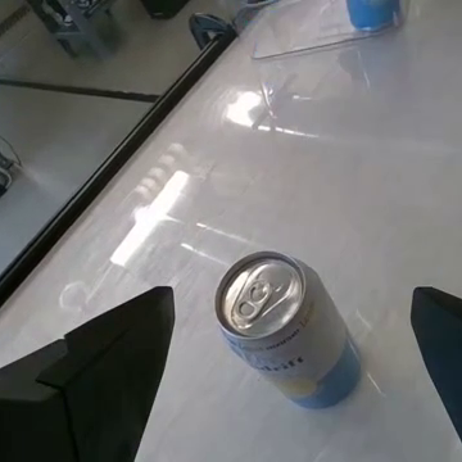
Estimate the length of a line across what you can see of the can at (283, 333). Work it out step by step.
Physical size ≈ 6.0 cm
Opposite edges: (241, 358), (334, 305)
Size in pixels = √((334 − 241)² + (358 − 305)²) = 107 px
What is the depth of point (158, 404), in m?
0.356
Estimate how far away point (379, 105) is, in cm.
46.4
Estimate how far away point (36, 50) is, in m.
3.937
